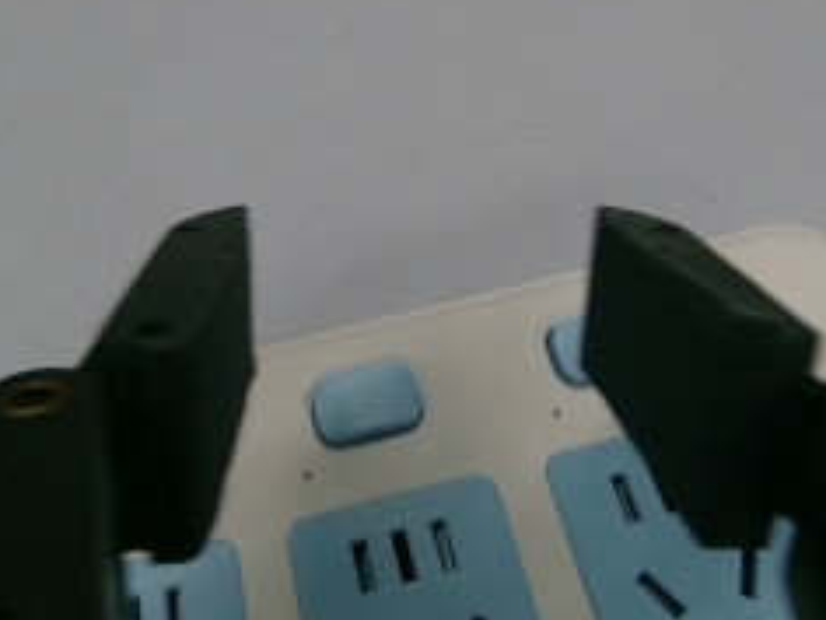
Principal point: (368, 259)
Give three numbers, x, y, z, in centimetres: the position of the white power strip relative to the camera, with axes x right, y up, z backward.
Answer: [2.3, -2.6, -12.5]
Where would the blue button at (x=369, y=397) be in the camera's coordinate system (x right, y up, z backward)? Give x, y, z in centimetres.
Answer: [0.0, -2.3, -12.9]
